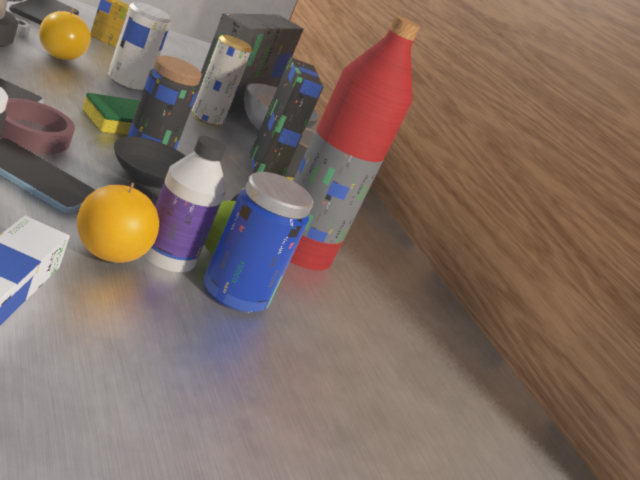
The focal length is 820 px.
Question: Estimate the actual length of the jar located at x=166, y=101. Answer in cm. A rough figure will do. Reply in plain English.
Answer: 11 cm or so.

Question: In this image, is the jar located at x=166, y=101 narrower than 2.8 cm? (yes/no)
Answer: No.

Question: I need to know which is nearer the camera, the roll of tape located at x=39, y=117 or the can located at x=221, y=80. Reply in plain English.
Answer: Should be the roll of tape.

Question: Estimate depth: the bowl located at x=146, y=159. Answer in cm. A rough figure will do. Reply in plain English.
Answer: 107 cm.

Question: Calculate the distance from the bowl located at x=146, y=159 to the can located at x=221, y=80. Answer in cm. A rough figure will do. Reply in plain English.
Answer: I get 25 cm.

